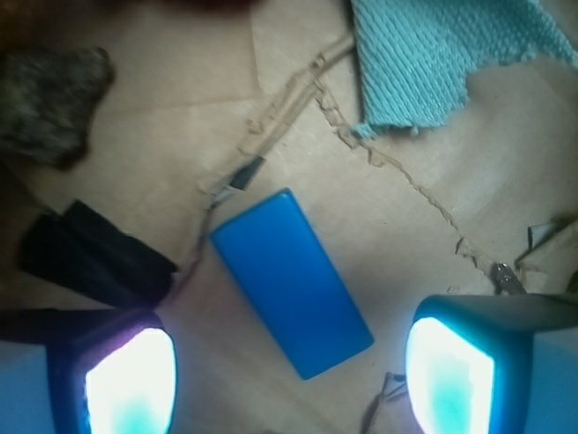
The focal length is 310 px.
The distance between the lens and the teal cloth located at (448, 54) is 8.9 cm.
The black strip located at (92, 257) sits 10.6 cm from the camera.
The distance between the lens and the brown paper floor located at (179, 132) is 10.5 cm.
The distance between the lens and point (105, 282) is 10.7 cm.
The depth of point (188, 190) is 10.7 cm.
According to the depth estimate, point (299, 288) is 9.9 cm from the camera.
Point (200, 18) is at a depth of 10.2 cm.
